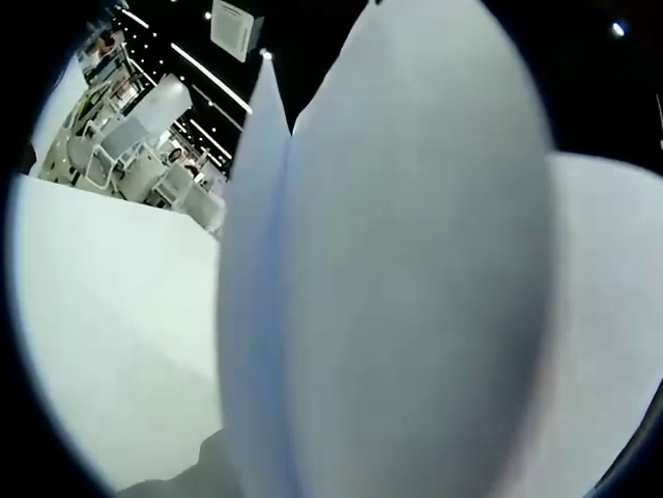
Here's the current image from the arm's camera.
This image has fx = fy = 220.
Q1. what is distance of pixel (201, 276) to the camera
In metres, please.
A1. 0.310m

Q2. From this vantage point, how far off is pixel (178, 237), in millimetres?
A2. 378mm

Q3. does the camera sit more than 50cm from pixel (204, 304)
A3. nope

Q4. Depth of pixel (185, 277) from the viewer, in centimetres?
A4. 25.1cm

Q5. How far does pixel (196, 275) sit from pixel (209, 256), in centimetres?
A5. 21.2cm

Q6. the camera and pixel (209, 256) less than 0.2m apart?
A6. nope

